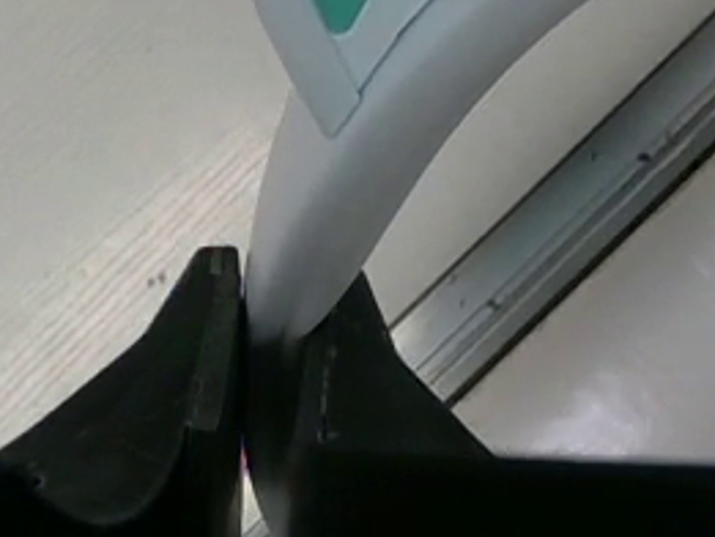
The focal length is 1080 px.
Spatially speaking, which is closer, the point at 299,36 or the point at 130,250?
the point at 299,36

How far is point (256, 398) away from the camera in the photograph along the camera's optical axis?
11.7 cm

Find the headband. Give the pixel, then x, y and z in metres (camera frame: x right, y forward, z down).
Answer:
(368,80), at (0.001, 0.099, -0.017)

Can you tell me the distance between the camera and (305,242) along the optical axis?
0.364 ft

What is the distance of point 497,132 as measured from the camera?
461mm

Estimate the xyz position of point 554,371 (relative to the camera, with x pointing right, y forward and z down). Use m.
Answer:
(0.083, 0.463, 0.042)

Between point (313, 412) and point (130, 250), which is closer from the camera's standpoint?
point (313, 412)

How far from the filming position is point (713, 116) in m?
0.463

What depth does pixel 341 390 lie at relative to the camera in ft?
0.312

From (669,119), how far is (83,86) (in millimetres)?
254

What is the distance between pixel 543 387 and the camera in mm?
463

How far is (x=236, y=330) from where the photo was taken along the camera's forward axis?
113 mm

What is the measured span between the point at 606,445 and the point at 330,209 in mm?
380

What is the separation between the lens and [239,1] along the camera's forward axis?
1.507ft

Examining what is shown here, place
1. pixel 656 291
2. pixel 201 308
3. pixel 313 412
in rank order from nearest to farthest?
pixel 313 412
pixel 201 308
pixel 656 291

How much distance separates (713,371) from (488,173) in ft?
0.409

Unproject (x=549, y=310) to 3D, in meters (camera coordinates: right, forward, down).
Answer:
(0.082, 0.469, 0.017)

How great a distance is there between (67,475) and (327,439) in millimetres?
20
